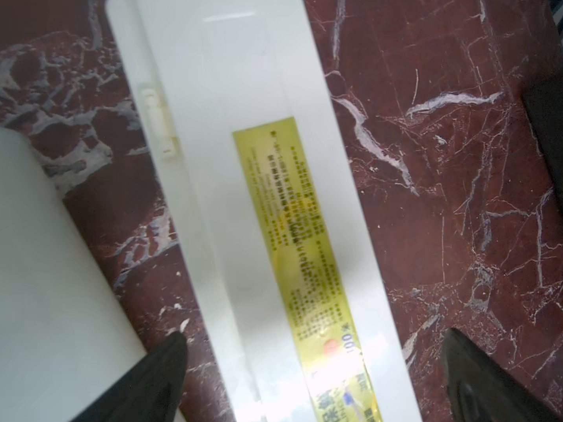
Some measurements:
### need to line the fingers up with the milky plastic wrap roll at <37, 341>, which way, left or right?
Left

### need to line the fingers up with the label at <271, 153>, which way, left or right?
Left

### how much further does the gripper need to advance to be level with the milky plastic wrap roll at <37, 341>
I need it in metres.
0.017 m

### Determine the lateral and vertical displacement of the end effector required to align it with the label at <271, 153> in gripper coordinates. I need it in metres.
Left: 0.020 m, then up: 0.047 m

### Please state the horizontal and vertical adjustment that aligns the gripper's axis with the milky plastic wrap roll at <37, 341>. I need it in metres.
Left: 0.128 m, then down: 0.026 m

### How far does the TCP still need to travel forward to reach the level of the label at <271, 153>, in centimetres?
5.6 cm

